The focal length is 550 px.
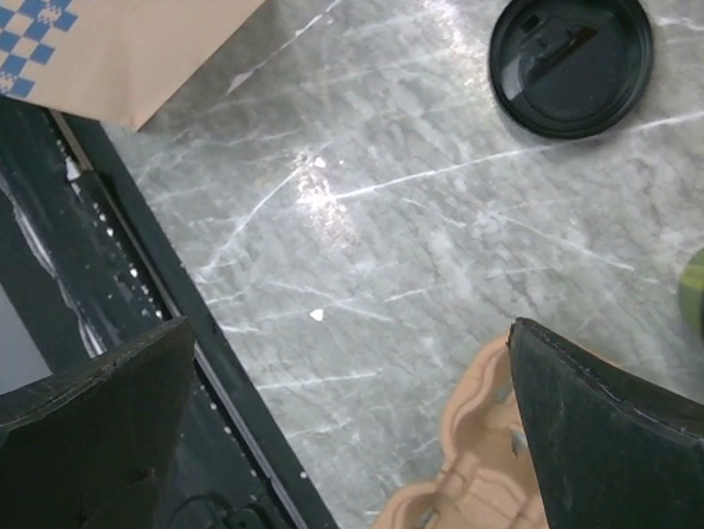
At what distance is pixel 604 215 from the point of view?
1.086 ft

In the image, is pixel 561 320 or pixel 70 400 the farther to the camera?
pixel 561 320

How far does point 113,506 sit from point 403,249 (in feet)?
0.928

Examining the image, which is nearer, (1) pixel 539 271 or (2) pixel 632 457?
(2) pixel 632 457

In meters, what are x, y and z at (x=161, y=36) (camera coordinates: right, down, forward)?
(-0.127, -0.152, 0.366)

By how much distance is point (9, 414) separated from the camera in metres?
0.085

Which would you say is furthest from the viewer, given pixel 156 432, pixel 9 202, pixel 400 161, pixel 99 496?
pixel 9 202

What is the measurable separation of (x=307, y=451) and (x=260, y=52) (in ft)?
0.955

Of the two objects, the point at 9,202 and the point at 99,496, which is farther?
the point at 9,202

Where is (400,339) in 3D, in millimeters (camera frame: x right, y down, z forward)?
(33, 51, 374)

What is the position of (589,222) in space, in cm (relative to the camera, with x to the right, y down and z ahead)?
(14.8, -2.6, 33.4)

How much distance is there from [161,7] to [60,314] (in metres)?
0.259

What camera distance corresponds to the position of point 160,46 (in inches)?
14.69

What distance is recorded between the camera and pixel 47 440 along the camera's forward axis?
0.085 metres

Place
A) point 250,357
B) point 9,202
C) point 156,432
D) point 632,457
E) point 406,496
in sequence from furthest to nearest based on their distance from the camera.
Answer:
point 9,202
point 250,357
point 406,496
point 156,432
point 632,457

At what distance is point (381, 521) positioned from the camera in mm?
339

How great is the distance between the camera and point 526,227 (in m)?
0.345

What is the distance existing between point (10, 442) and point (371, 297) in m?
0.308

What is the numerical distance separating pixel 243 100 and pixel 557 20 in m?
0.218

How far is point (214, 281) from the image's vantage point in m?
0.414

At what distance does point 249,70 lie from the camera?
396 millimetres

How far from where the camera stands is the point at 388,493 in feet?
1.256

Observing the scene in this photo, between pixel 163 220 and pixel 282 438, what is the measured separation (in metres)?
0.189
